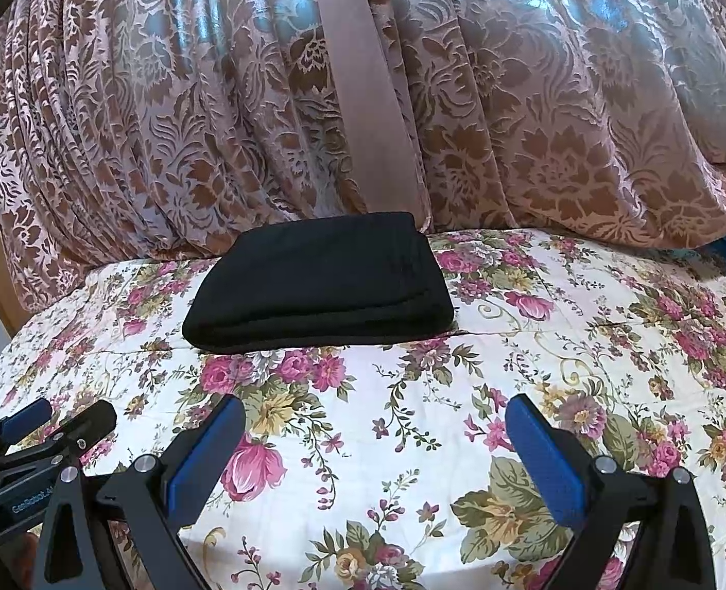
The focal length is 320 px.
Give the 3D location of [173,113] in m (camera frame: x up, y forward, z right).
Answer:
(0.320, 0.413, -0.332)

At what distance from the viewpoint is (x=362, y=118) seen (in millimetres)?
426

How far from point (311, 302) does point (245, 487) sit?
18.8 cm

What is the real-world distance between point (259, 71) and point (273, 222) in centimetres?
29.2

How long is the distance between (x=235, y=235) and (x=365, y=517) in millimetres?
568

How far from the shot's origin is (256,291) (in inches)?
13.47

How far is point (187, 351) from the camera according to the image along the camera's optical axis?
0.354m

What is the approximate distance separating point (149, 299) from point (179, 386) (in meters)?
0.291

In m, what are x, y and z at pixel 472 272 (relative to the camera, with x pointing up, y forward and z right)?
(0.034, 0.435, 0.156)

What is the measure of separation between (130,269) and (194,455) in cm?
73.7

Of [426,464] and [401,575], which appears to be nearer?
[401,575]

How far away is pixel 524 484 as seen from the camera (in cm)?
17.8

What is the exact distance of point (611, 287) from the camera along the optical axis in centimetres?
36.4

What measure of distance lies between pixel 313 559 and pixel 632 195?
24.53 inches

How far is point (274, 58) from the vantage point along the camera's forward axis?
371 mm

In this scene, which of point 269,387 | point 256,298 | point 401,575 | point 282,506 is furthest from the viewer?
point 256,298

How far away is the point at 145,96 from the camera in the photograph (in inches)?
15.09

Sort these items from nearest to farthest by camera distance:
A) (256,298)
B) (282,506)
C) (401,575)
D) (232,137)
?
(401,575) < (282,506) < (256,298) < (232,137)

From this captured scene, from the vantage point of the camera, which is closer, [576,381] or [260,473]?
[260,473]

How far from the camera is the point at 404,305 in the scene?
316mm

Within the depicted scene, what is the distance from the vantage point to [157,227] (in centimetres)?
55.9

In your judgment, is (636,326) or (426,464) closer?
(426,464)

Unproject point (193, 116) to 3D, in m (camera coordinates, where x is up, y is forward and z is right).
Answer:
(0.316, 0.433, -0.298)
